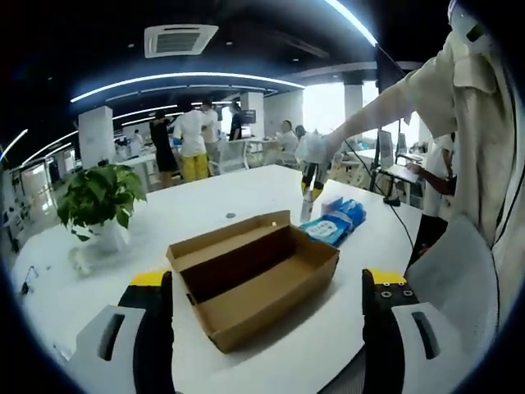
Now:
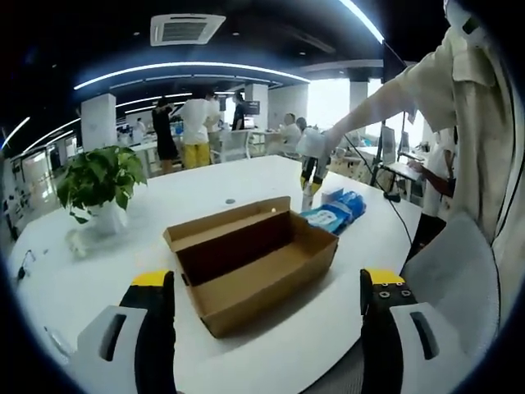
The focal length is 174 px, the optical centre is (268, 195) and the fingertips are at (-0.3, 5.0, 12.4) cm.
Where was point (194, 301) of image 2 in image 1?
[200, 319]
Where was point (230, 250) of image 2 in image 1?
[233, 267]
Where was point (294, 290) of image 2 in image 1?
[297, 304]
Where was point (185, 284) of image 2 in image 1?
[191, 303]
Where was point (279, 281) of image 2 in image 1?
[283, 297]
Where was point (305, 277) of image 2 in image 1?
[308, 291]
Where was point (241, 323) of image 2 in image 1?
[247, 338]
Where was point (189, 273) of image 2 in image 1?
[194, 292]
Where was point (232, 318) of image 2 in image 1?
[239, 333]
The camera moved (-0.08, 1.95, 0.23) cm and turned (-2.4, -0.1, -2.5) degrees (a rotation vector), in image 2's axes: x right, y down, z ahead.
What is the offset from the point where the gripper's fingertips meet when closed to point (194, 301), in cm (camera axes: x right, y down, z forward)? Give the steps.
Same point in image 1: (200, 319)
Lens distortion: too large to triangulate
Depth by eye ≈ 19.3 cm
Right of the camera ≈ -10.4 cm
Down from the camera ≈ 14.8 cm
From the fingertips = (right, down, depth) − fingertips = (-10.4, 14.8, 19.3) − (-0.3, 5.0, 12.4) = (-10.1, 9.8, 6.9) cm
Between the fingers? no
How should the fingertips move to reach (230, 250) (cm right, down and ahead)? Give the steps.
Same point in image 1: (233, 267)
Lens distortion: small
With the camera's turn undone = (233, 267) rotated by (2.4, 0.1, 2.5) degrees = (231, 257)
Disparity in y = 257 − 250 = 7 px, too small to triangulate
Depth by eye ≈ 35.6 cm
Right of the camera ≈ -8.4 cm
Down from the camera ≈ 11.9 cm
From the fingertips = (right, down, depth) − fingertips = (-8.4, 11.9, 35.6) − (-0.3, 5.0, 12.4) = (-8.1, 6.9, 23.2) cm
Between the fingers? no
